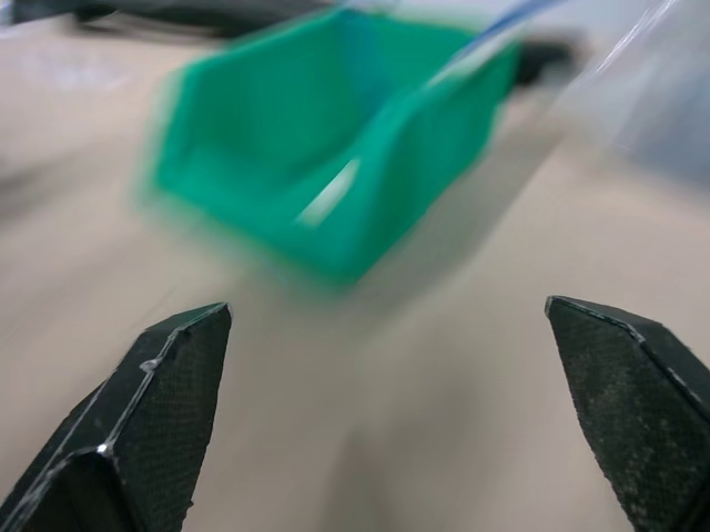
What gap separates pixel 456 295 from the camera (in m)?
0.185

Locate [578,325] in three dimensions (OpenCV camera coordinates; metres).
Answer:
(0.046, 0.012, 0.088)

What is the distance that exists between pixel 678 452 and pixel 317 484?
0.304 ft

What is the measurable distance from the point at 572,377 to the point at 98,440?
87 mm

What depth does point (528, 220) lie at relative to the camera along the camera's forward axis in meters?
0.224

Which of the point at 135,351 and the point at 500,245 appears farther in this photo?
the point at 500,245

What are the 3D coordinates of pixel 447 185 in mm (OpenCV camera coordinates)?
(51, -43, 230)

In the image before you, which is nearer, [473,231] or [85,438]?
[85,438]

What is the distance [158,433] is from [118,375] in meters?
0.011

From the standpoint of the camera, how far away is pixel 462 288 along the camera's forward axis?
7.41 inches

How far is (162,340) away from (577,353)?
0.079m

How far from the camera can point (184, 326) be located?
77mm

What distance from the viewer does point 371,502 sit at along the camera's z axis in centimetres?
12.3

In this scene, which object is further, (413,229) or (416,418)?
(413,229)

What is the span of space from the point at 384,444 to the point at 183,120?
153 mm

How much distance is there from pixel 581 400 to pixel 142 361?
82 millimetres

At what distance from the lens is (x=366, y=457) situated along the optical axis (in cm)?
13.2

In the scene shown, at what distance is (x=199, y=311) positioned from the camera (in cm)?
9.2

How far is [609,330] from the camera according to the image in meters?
0.077

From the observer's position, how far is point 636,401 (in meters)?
0.069

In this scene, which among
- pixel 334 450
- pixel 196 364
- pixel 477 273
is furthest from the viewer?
pixel 477 273

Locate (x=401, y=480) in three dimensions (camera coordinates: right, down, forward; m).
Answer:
(0.015, 0.063, 0.127)

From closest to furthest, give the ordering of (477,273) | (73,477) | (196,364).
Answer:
(73,477)
(196,364)
(477,273)
